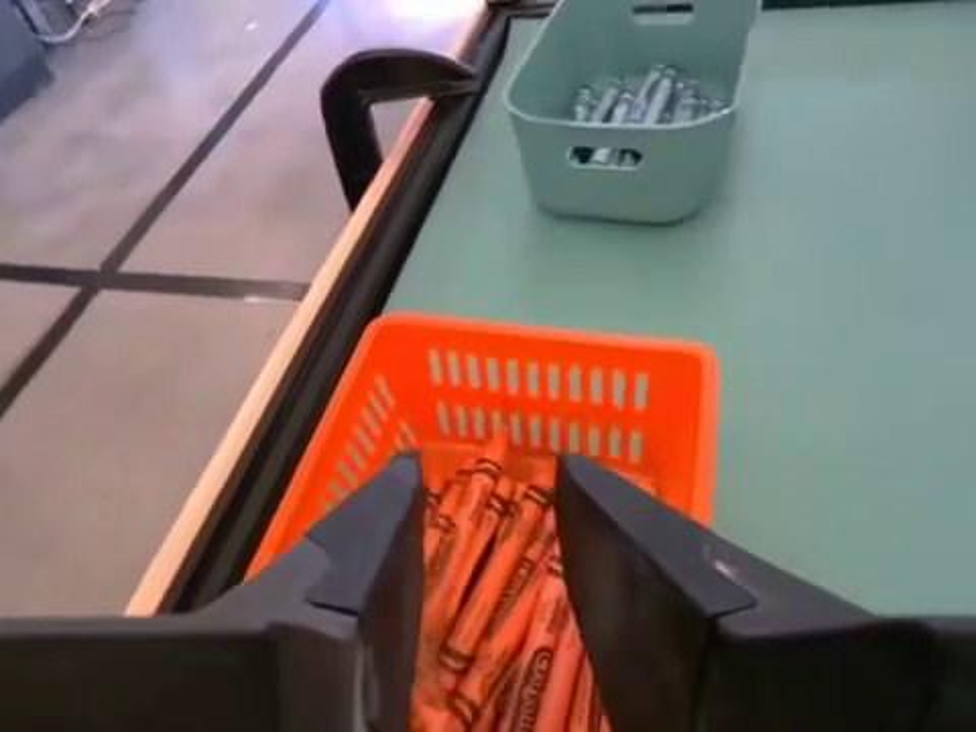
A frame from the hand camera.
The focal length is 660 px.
You point straight at the dark clamp at pixel (385, 92) after moving 4 cm left and 8 cm up.
